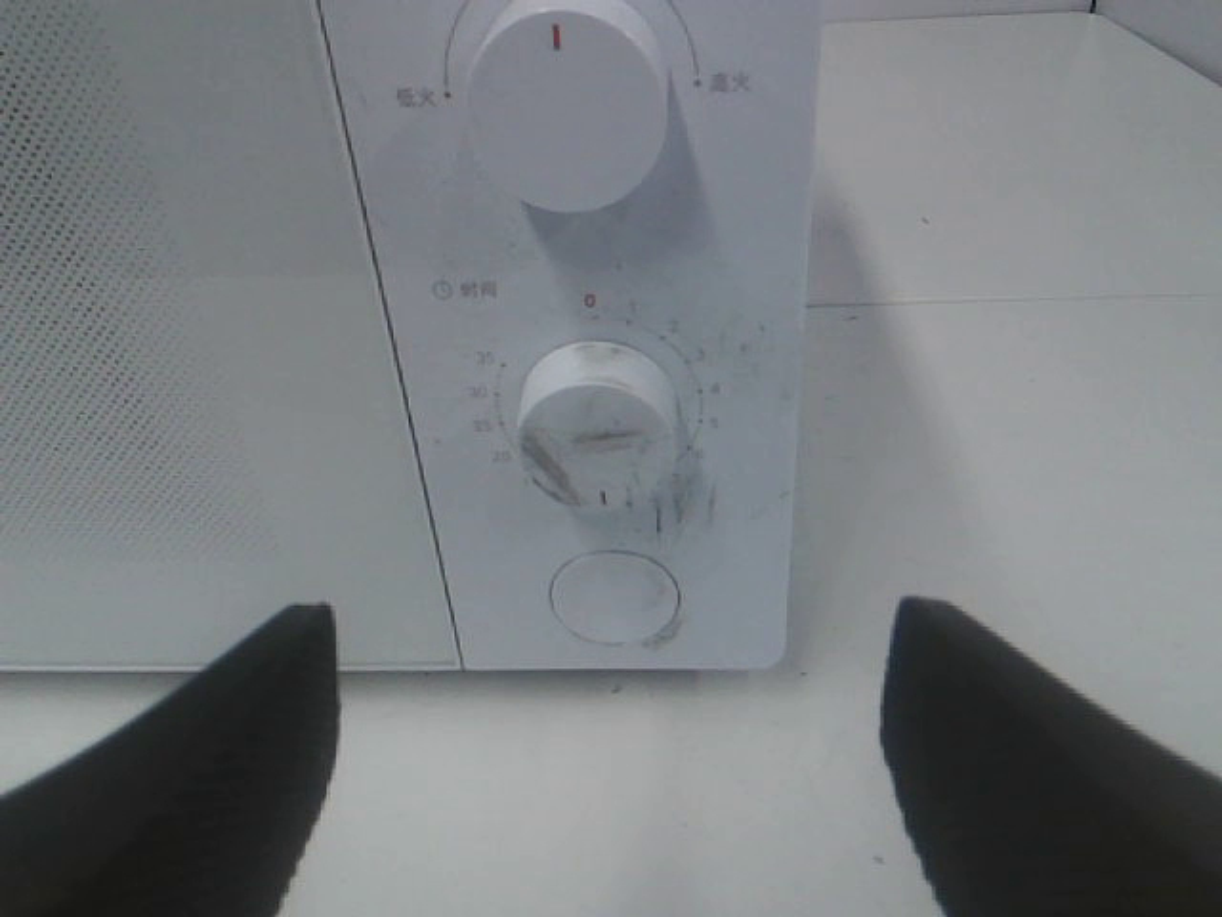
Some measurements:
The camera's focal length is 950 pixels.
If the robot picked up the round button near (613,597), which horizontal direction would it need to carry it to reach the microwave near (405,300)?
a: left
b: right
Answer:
a: left
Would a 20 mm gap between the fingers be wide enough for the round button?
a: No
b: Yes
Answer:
a: No
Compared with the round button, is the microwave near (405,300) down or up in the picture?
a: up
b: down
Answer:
a: up
